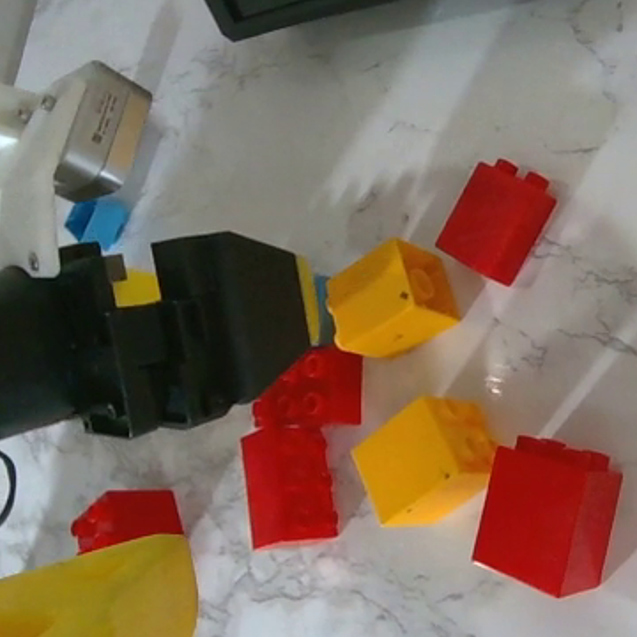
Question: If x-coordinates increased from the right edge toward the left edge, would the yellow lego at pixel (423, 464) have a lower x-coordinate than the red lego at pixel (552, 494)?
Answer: no

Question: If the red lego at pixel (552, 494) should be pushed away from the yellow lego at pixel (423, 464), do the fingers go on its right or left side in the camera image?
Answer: left

